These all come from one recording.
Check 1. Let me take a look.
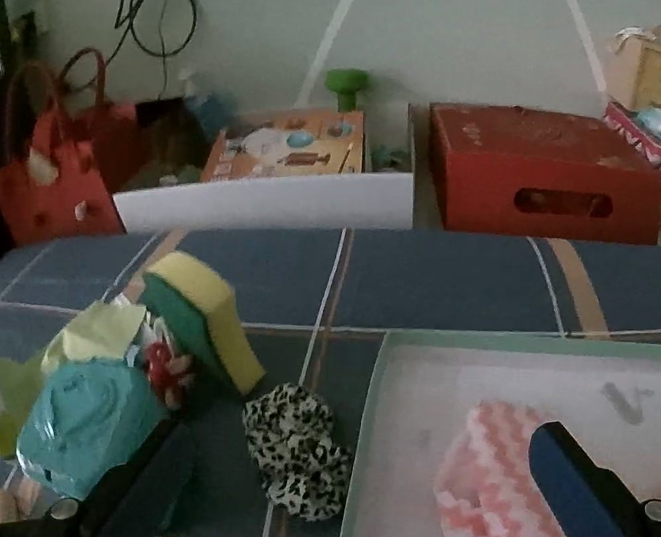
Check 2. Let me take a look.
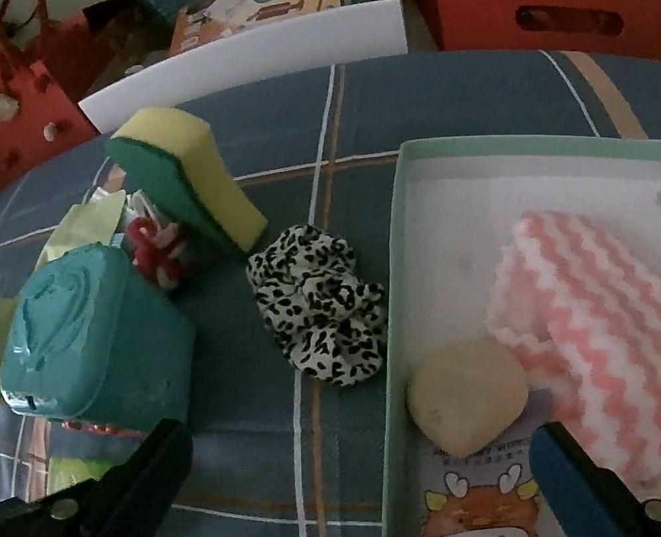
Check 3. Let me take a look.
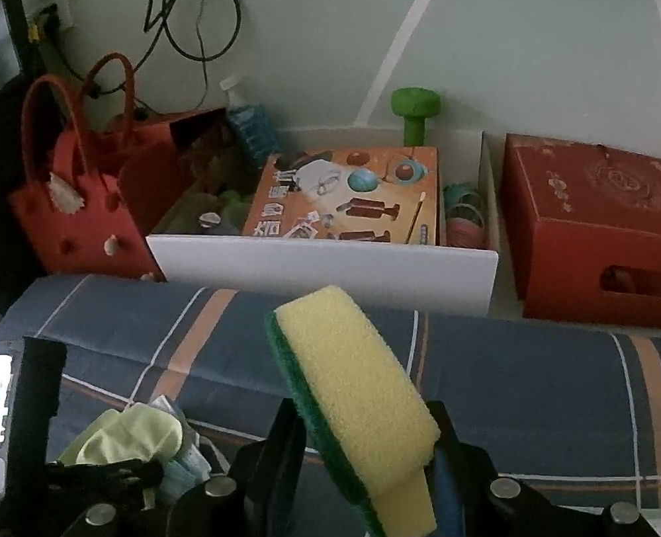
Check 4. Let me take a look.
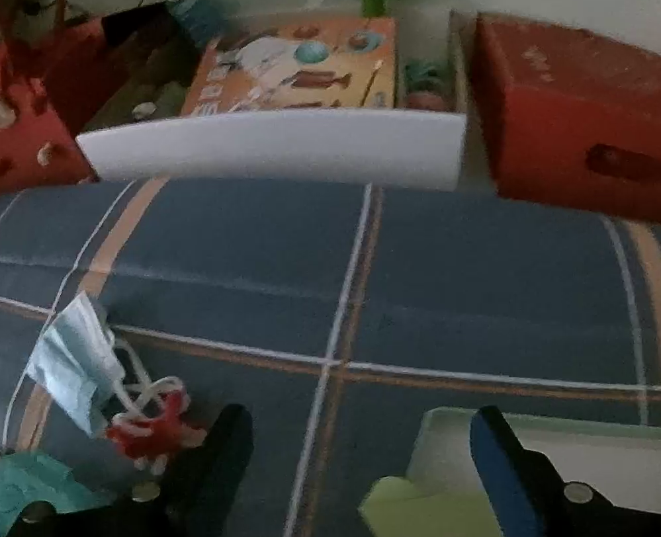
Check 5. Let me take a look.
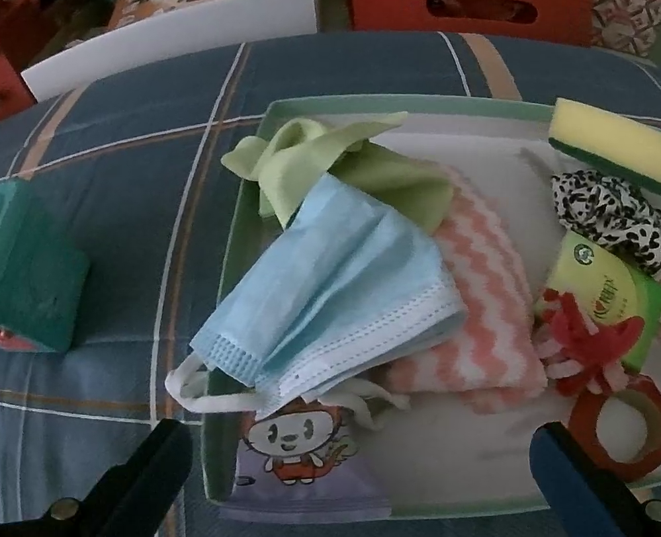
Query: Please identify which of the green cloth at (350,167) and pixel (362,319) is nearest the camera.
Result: It's pixel (362,319).
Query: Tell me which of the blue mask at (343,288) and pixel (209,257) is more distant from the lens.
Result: That's pixel (209,257).
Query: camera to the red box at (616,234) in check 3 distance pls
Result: The depth is 0.370 m.
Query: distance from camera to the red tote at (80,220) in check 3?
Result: That's 0.513 m.
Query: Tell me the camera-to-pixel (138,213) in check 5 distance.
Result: 0.255 m, roughly.
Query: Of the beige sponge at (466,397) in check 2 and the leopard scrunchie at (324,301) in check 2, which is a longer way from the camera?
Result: The leopard scrunchie, by depth.
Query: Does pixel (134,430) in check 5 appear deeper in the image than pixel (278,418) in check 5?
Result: yes
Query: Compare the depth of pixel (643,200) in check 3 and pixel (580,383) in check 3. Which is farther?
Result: My answer is pixel (643,200) in check 3.
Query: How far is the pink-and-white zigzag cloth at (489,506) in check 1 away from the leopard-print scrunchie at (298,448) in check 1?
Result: Just about 0.106 m.
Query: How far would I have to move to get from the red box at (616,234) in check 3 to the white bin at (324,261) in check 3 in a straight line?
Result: Approximately 0.326 m.
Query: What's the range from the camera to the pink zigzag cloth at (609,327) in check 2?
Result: Somewhere near 0.131 m.
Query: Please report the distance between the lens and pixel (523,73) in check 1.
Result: The camera is 0.610 m from pixel (523,73) in check 1.
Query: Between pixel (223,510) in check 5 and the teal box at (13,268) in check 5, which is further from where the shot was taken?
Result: Probably the teal box at (13,268) in check 5.
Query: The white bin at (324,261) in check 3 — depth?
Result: I'd estimate 0.418 m.
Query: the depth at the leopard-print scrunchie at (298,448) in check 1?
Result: Depth: 0.202 m.
